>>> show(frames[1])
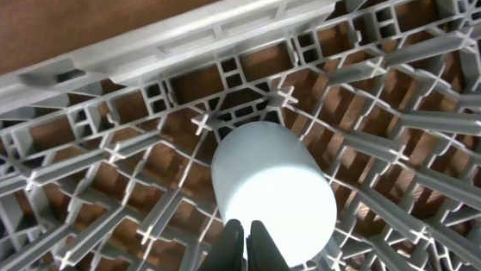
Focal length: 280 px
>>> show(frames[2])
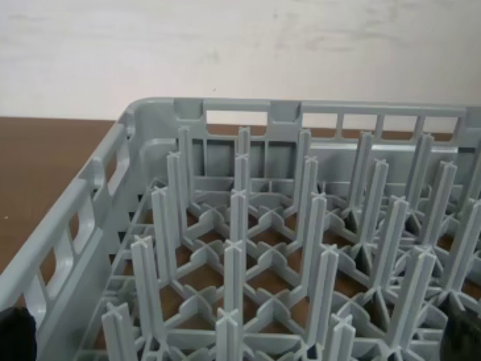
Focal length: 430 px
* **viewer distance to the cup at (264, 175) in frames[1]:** 13.7 centimetres
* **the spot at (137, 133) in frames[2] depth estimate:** 41.1 centimetres
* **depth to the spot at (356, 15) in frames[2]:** 54.6 centimetres
